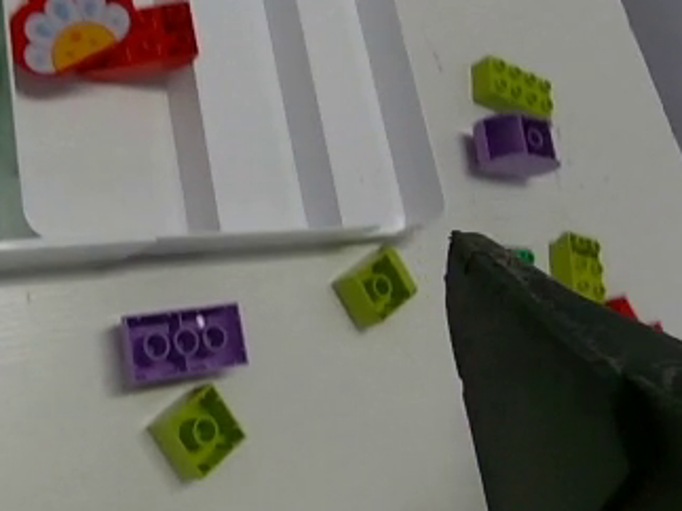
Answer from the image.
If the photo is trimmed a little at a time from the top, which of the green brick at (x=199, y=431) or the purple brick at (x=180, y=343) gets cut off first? the purple brick
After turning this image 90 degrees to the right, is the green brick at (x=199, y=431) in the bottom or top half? top
